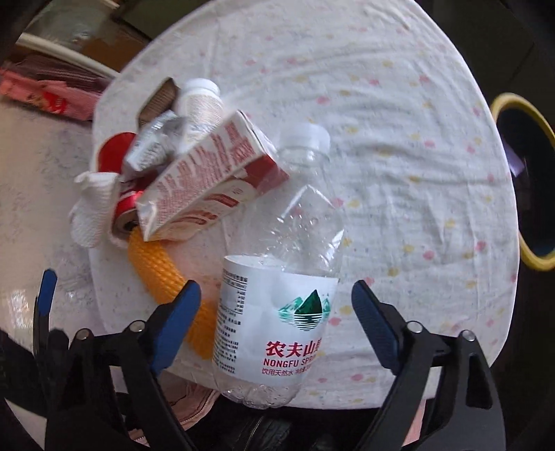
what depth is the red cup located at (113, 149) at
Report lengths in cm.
16 cm
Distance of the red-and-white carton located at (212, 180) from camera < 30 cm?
yes
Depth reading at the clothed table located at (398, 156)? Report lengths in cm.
13 cm
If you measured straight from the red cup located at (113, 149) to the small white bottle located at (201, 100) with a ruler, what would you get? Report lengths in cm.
11 cm
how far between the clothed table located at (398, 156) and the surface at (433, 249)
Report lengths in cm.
7 cm
